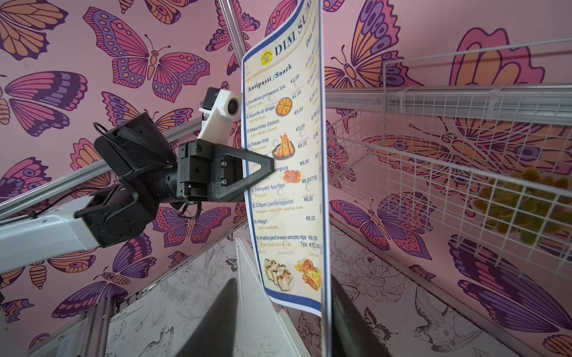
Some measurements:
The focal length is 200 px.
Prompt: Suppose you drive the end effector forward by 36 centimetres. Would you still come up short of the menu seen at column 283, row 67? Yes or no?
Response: no

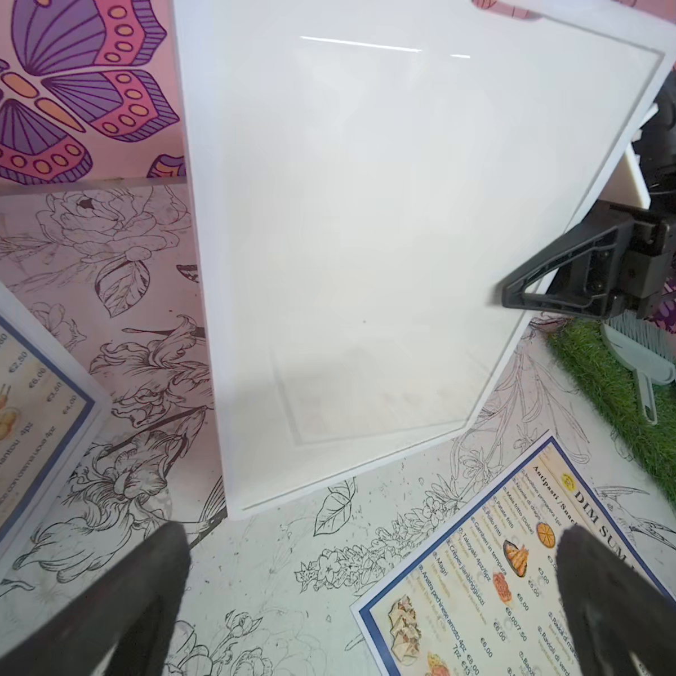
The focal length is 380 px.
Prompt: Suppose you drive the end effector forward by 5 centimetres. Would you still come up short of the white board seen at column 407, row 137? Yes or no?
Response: yes

